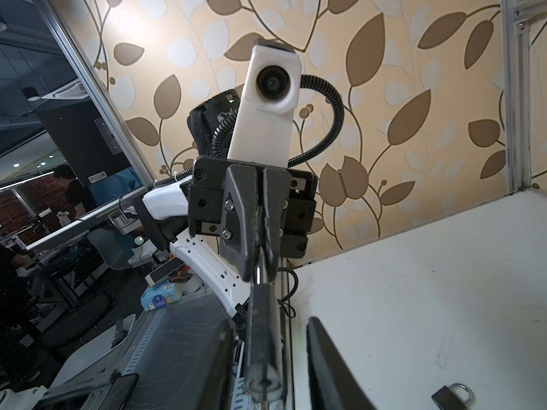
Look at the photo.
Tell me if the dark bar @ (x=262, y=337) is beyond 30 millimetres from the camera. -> yes
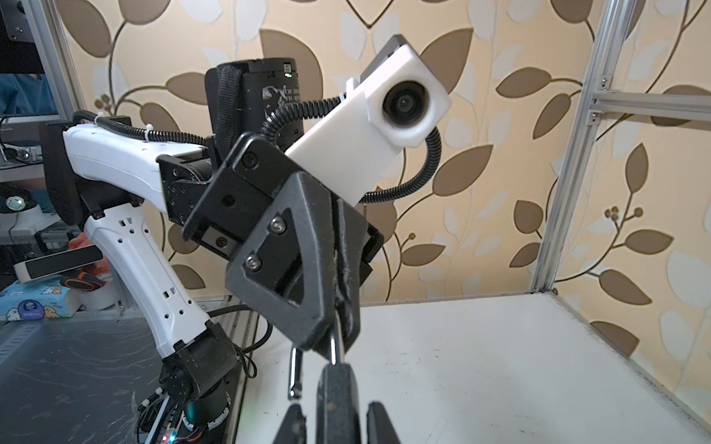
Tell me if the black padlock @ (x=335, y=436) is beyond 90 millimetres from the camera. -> no
